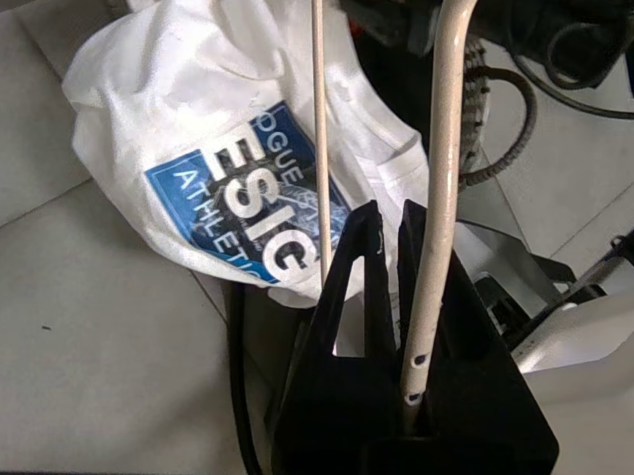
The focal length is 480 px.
How far away from the viewer does the small round laundry basket at pixel (475,92) sit? Use cm. Leave out the unit.
53.9
The point at (147,412) vs the point at (221,85), which is nearer the lens?
point at (221,85)
Who is nearer to the camera, the point at (96,394) or the point at (626,142)?
point at (96,394)
Estimate the camera's range to the point at (53,166). Use cm. Leave out the unit.
69.4
What is the depth value of the point at (274,149)? Use cm. Leave out the unit.
40.6
